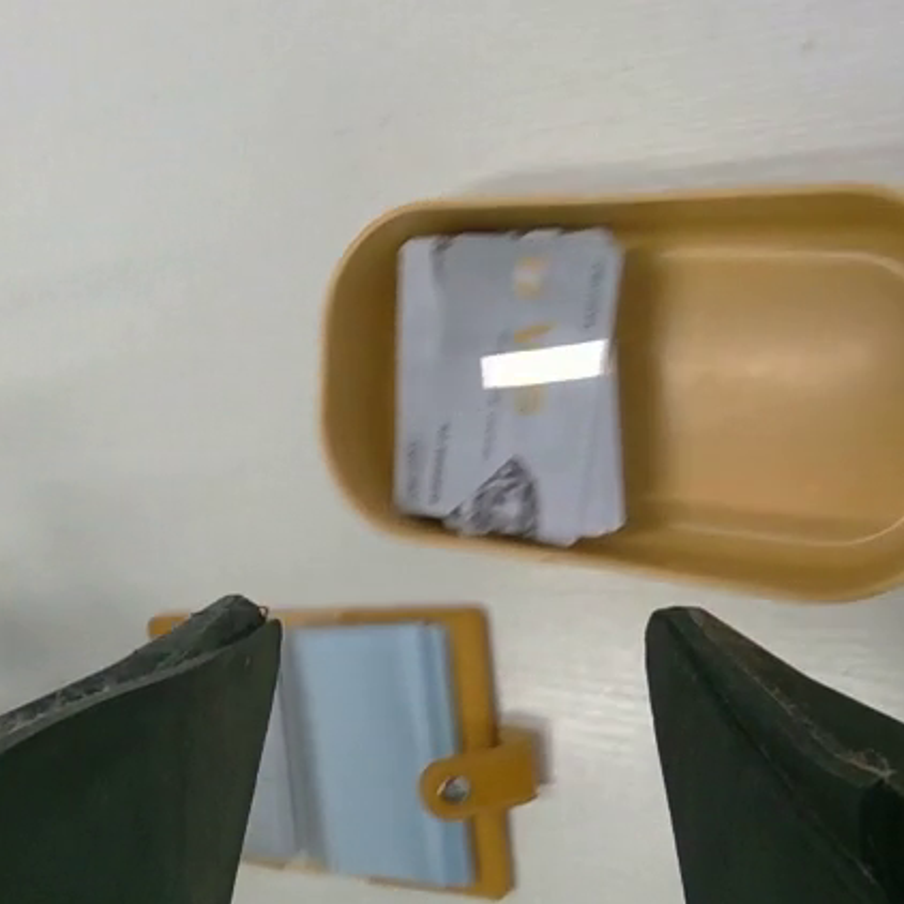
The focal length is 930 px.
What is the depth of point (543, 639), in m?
0.310
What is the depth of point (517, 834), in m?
0.321
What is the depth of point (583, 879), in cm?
31.1
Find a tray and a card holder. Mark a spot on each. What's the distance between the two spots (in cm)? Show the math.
Tray: pixel (810, 300), depth: about 26.1 cm
Card holder: pixel (395, 770), depth: about 33.0 cm
Gap across the image: about 19.6 cm
Depth gap = 33.0 - 26.1 = 6.9 cm
Straight-line distance = sqrt(gap across the image^2 + depth gap^2) = sqrt(19.6^2 + 6.9^2) = 20.8 cm
